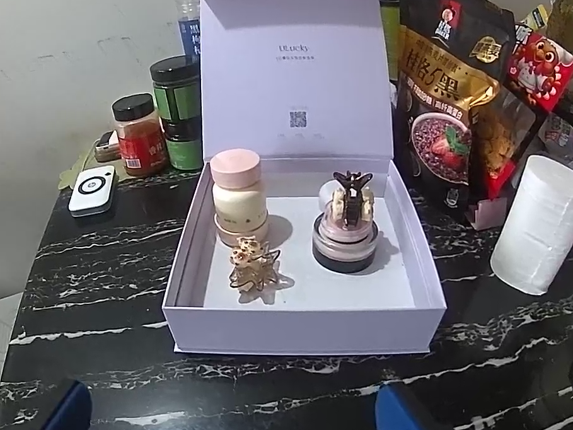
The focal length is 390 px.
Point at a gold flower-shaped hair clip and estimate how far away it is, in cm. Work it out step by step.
Location: (253, 269)
Edge pixels: (251, 291), (256, 239)
Span in pixels = √((256 − 251)² + (291 − 239)²) = 52 px
Physical span ≈ 4.9 cm
Depth = focal length × physical span ÷ span in pixels = 390 × 4.9 ÷ 52 = 36.8 cm
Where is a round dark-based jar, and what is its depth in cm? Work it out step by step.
Location: (343, 250)
Edge pixels: (312, 239), (376, 250)
Span in pixels = √((376 − 312)² + (250 − 239)²) = 65 px
Physical span ≈ 6.4 cm
Depth = focal length × physical span ÷ span in pixels = 390 × 6.4 ÷ 65 = 38.4 cm
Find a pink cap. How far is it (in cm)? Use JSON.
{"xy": [236, 166], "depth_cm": 36.8}
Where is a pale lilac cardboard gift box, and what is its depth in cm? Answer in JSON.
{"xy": [305, 323], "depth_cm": 29.0}
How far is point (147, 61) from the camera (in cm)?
54.9
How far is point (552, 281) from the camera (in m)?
0.332
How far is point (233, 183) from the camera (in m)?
0.367
